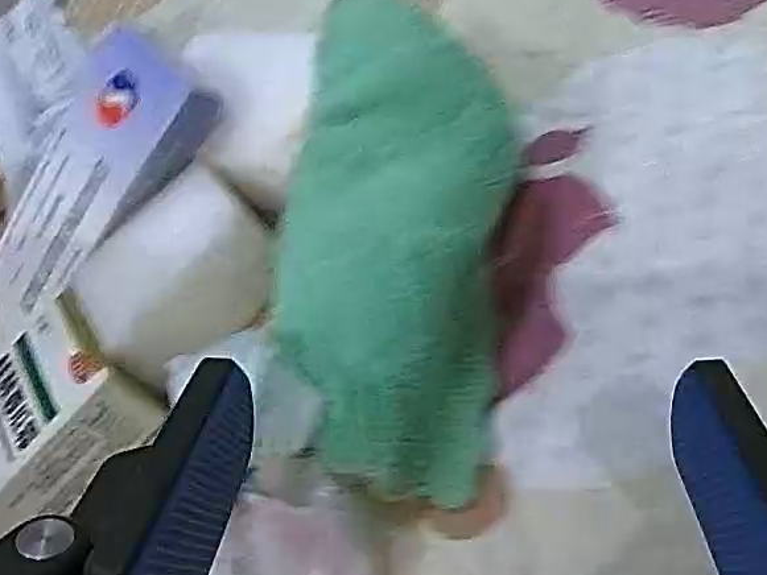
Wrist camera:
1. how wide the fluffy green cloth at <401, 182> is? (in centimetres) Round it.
I'd put it at 5cm.
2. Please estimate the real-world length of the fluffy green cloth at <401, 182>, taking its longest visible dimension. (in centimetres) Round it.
Probably 12cm.
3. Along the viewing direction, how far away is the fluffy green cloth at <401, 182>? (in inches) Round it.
It's 8in away.
